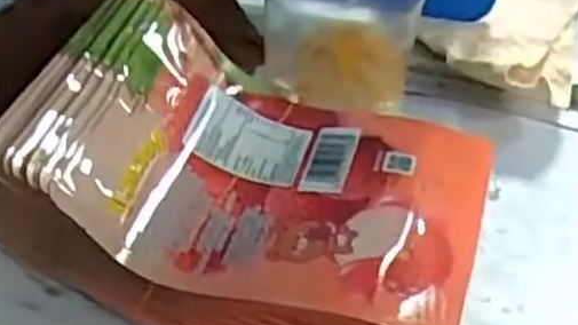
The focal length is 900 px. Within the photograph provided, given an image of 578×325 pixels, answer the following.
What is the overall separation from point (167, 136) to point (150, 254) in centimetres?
7.4

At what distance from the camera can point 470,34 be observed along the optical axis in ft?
2.059

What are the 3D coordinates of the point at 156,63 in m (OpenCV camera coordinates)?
(-0.073, -0.054, 0.490)

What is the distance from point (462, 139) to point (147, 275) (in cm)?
20.7

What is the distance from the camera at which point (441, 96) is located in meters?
0.616

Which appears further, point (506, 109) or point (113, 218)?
point (506, 109)

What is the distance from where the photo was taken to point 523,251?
517 millimetres

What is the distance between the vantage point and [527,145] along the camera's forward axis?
57.9 centimetres

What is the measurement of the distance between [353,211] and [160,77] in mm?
130

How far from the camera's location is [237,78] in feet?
1.790

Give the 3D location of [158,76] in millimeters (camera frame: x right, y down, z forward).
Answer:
(-72, -48, 496)

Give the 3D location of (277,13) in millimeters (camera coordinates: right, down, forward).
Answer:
(-8, -99, 596)

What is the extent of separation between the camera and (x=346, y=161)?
508 mm

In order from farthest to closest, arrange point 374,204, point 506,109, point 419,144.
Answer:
point 506,109, point 419,144, point 374,204

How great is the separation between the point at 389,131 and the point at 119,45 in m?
0.164

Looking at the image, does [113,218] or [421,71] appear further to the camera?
[421,71]

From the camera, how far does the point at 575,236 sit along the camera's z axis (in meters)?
0.540

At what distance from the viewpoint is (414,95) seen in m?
0.608

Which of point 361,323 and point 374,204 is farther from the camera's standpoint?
point 374,204

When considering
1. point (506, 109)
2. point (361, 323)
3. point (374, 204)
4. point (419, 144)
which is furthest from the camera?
point (506, 109)

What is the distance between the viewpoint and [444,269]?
44.4cm

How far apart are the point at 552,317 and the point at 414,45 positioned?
222 millimetres

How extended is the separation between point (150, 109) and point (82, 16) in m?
0.123
